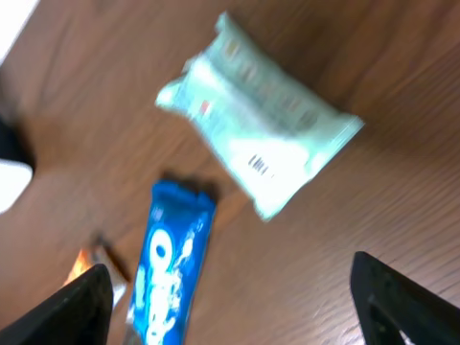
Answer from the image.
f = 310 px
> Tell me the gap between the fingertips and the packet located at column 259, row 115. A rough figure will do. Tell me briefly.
14 centimeters, roughly.
